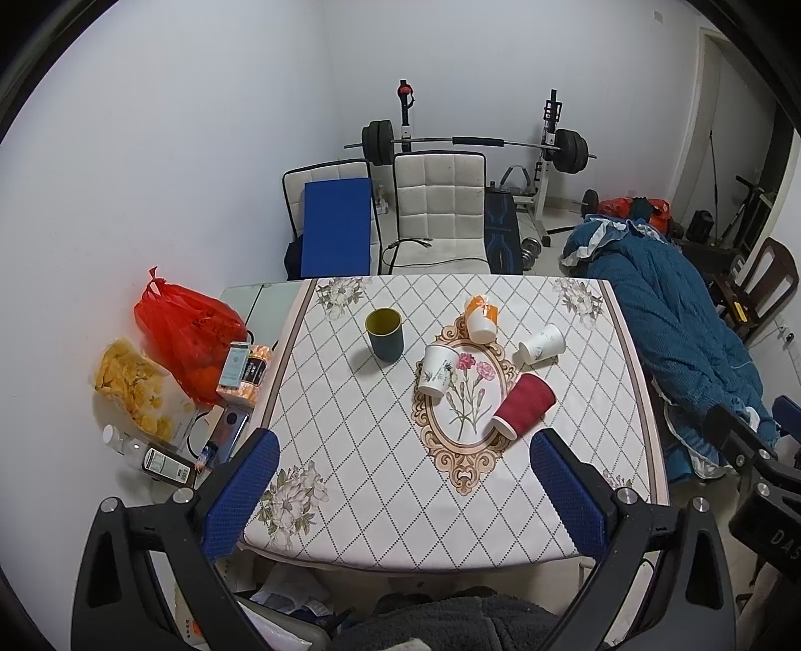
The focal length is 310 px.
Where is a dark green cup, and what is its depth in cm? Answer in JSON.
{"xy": [384, 334], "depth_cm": 64.0}
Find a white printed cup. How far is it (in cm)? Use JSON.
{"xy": [437, 371], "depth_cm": 57.7}
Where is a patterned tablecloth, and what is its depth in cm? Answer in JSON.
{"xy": [351, 441], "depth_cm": 56.8}
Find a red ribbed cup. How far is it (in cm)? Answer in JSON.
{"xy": [524, 406], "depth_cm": 50.8}
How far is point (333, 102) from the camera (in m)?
1.57
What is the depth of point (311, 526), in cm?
47.0
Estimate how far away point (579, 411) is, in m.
0.55
